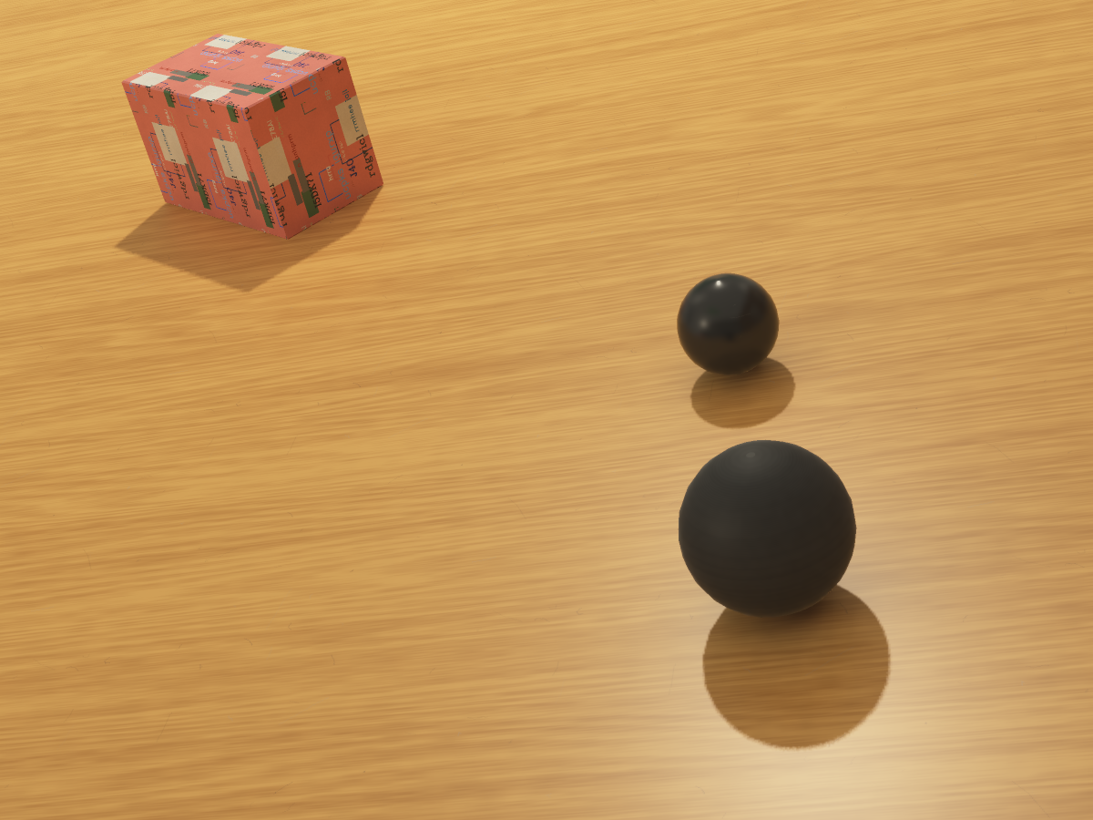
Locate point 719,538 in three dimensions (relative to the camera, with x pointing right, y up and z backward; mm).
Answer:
(53, -40, -618)

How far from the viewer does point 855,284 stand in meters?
0.825

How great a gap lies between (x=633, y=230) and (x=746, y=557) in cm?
33.0

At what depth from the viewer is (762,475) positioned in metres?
0.619

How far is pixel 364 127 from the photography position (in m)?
1.019

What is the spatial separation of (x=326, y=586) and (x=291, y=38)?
637 millimetres

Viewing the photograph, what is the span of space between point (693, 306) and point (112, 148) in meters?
0.533

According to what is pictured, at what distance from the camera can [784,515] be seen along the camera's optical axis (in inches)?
24.14

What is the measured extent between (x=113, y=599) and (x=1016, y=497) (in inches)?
13.12

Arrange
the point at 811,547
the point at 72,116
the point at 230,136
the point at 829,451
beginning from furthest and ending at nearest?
1. the point at 72,116
2. the point at 230,136
3. the point at 829,451
4. the point at 811,547

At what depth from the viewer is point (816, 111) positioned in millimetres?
986

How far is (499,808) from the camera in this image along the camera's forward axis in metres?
0.599

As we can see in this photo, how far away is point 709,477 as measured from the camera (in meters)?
0.628

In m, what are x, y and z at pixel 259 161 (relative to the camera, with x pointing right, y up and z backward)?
(-0.141, 0.122, -0.984)

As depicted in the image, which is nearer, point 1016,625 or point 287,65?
point 1016,625

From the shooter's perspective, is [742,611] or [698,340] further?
[698,340]

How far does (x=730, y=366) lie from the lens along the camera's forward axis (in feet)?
2.525
